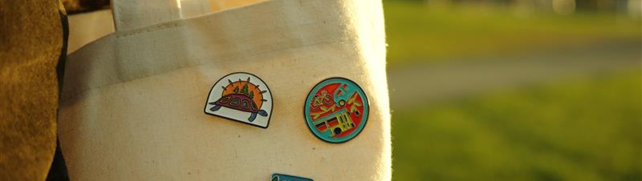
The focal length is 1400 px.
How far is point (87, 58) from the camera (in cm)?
65.3
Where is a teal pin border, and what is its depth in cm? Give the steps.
Position in the image: (358, 126)
Edges: (303, 105), (368, 114)
Size in the image = √((368 − 303)² + (114 − 105)²) = 66 px
True size ≈ 3.1 cm
Depth = focal length × true size / size in the image = 1400 × 3.1 / 66 = 65.8 cm
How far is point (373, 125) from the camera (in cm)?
66.5
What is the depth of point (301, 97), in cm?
65.3
